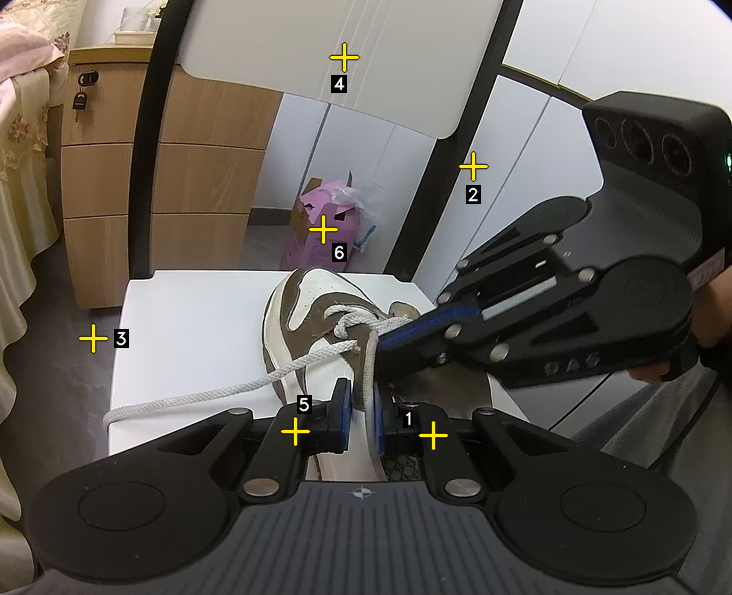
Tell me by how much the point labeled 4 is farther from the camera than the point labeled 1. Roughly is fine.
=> 6 in.
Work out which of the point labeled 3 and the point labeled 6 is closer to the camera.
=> The point labeled 3.
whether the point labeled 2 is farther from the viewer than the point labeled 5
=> Yes.
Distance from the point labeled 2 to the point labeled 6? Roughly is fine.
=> 16 in.
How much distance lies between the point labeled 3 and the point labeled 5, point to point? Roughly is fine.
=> 31 in.
